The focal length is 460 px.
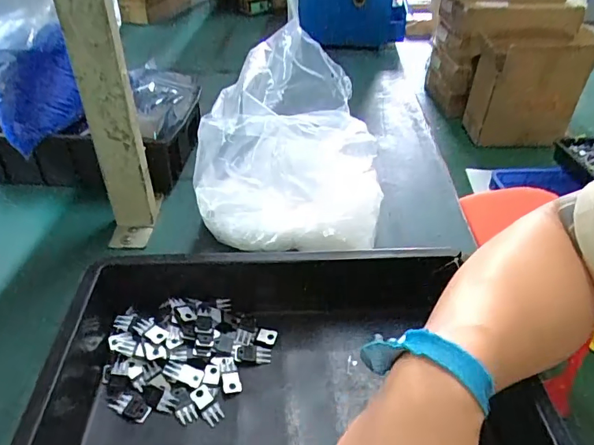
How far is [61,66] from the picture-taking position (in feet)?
1.96

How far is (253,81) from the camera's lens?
443mm

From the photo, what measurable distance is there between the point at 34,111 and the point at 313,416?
516mm

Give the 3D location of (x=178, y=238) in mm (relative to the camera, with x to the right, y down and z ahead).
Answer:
(-146, 19, 565)

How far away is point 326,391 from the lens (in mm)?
410

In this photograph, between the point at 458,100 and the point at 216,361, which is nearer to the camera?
the point at 216,361

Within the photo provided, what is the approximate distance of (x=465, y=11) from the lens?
255.0cm

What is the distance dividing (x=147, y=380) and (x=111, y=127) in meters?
0.28

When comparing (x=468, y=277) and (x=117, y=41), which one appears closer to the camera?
(x=468, y=277)

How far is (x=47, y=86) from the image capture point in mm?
595

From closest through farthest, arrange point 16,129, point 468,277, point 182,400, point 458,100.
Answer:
point 468,277 < point 182,400 < point 16,129 < point 458,100

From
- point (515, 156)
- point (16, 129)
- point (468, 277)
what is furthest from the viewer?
point (515, 156)

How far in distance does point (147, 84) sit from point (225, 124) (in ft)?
1.02

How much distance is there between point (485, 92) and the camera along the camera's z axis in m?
2.29

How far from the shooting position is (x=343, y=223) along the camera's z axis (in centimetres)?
51.3

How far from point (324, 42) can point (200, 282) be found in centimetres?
83.6

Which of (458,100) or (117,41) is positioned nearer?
(117,41)

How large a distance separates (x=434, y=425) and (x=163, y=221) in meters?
0.44

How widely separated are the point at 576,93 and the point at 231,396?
2.56m

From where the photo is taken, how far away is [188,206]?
23.67 inches

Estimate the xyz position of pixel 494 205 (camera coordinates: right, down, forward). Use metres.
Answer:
(0.470, -0.040, 1.117)

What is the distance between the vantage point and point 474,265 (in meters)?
0.37

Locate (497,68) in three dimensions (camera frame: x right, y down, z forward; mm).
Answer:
(955, -737, 2232)
